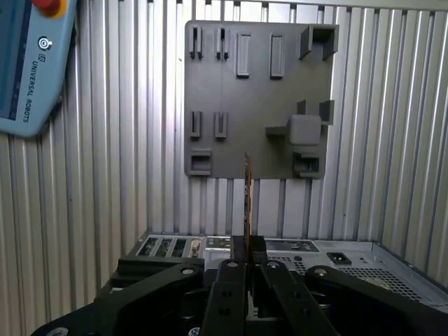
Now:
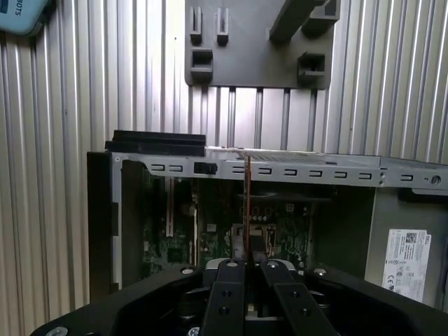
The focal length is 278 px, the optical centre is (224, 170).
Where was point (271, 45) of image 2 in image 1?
[267, 141]
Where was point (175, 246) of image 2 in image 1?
hidden
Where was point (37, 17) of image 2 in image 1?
[43, 123]
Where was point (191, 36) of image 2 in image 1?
[190, 137]
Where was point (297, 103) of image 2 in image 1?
[293, 190]
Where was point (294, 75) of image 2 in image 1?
[289, 169]
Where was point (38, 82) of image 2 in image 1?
[44, 174]
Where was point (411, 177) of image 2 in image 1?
hidden
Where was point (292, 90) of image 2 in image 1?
[288, 179]
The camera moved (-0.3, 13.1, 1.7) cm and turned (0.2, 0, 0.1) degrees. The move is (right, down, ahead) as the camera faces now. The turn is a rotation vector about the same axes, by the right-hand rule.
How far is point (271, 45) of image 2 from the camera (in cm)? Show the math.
In image 1: (267, 141)
Lens distortion: small
Corrected for the turn = (267, 141) rotated by (-0.2, 0, -0.1) degrees = (267, 142)
Parallax in y = 142 - 45 = 97 px
Pixels from centre = 142 - 170 = -28 px
Depth = (focal length * move down - pixels from centre * move ahead) / parallax = (278 * 13.1 - (-28) * 1.7) / 97 = (3641.8 - (-47.6)) / 97 = 3689.4 / 97 = 38.0 cm
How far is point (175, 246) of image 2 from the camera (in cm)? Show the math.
In image 1: hidden, so can't triangulate
Estimated depth: about 40.9 cm
